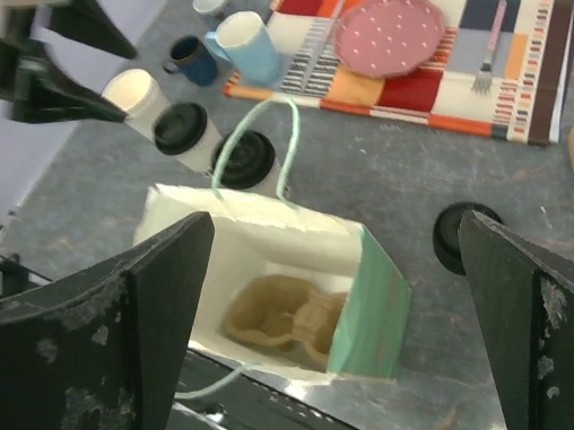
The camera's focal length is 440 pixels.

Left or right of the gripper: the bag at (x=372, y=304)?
Right for the bag at (x=372, y=304).

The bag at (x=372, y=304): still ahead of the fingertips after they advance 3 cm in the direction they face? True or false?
True.

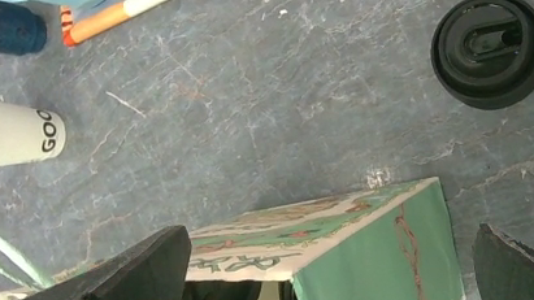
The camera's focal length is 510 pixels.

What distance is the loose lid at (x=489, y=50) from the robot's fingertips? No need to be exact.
The fingertips are 29 cm from the loose lid at (x=489, y=50).

